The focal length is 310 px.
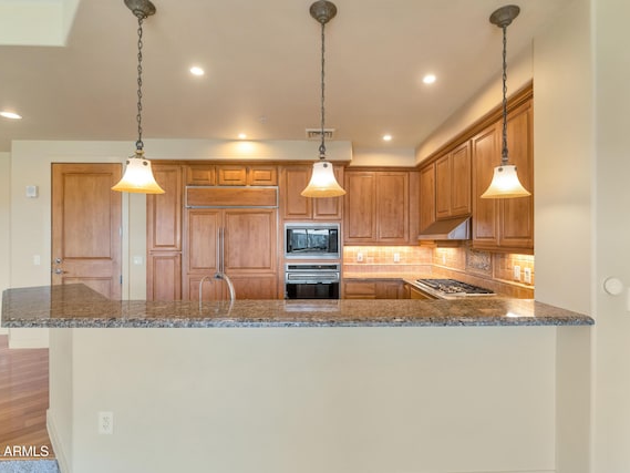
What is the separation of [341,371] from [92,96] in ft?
9.43

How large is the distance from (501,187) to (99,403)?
2.29 m

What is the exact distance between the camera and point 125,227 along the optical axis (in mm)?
3774

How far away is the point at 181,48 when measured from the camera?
1891mm

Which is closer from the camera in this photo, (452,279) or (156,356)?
(156,356)

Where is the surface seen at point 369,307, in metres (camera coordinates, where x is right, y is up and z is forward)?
(0.27, -0.36, 1.53)

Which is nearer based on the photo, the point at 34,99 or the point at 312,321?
the point at 312,321

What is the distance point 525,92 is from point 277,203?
103 inches

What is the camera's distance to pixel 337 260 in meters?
3.73

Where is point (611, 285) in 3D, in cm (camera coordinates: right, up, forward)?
(133, -22, 133)

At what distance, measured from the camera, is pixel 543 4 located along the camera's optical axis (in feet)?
4.93

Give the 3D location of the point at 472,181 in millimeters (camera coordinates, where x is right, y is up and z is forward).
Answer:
(1386, 487, 2653)

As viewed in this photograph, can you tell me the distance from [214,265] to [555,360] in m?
3.28

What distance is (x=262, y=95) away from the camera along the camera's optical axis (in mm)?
2515

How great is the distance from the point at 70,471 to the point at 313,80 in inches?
108

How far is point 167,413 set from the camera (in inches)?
62.6

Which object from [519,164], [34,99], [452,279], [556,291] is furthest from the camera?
[452,279]

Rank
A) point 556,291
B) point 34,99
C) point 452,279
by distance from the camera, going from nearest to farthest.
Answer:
point 556,291
point 34,99
point 452,279

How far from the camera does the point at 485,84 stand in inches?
89.4

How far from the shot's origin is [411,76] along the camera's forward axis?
2.19 metres

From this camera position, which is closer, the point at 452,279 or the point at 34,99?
the point at 34,99

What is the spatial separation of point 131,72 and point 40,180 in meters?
2.61

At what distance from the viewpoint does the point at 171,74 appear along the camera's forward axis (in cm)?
221
